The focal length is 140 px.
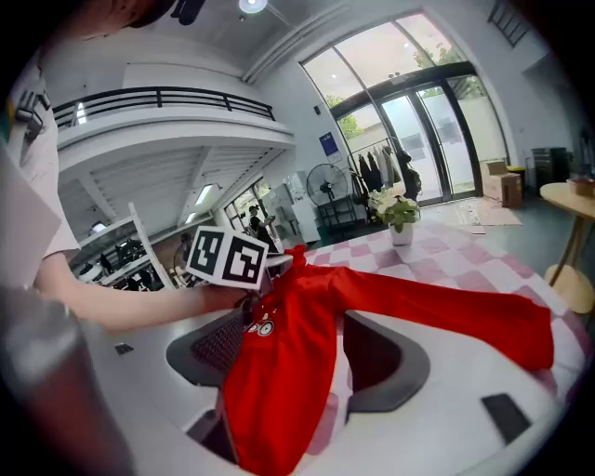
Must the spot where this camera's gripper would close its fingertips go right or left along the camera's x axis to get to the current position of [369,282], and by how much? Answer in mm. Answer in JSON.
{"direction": "right", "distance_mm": 172}

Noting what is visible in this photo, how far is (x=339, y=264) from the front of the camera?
1.364 feet

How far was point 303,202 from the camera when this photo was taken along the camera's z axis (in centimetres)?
305.5

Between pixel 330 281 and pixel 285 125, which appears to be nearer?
pixel 330 281

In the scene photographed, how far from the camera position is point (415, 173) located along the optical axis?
1899mm

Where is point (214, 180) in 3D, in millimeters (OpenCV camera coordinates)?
(-2245, -1772, 3509)

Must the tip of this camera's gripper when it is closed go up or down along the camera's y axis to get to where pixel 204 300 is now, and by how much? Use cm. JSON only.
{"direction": "down", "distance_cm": 2.6}

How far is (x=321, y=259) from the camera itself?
1.632 ft

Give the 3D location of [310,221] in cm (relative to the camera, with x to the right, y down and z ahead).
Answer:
(38.9, -48.1, 316.2)

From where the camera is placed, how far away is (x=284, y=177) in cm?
355.2

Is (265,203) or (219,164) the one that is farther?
(265,203)

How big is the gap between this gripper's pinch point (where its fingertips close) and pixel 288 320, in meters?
0.179

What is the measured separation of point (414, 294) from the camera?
0.196m

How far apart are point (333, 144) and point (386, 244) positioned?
10.070 ft

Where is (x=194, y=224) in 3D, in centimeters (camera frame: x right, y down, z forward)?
(-414.8, -77.6, 520.3)

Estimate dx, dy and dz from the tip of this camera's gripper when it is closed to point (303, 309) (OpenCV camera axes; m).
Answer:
(0.028, 0.079, 0.157)

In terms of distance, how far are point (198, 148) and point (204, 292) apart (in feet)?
9.482

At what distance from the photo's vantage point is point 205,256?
0.151 metres

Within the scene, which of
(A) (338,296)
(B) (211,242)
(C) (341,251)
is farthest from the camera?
(C) (341,251)

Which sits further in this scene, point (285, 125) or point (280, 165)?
point (280, 165)

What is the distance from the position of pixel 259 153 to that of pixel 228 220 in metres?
3.272

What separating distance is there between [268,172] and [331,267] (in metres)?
4.083

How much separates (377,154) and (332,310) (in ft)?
9.523

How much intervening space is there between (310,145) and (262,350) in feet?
11.773

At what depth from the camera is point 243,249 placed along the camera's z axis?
0.547ft

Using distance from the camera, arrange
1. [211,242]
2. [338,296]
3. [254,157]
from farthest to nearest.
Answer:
[254,157]
[338,296]
[211,242]

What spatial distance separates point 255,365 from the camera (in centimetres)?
19.1
